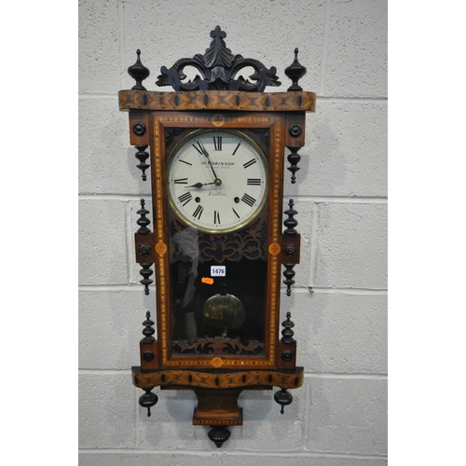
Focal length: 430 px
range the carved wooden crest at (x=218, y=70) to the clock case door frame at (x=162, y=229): 366 millimeters
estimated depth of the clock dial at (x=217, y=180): 957 millimeters
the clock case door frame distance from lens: 962 millimeters
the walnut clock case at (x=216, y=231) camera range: 971 millimeters
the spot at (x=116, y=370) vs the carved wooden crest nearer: The carved wooden crest
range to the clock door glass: 974 millimeters
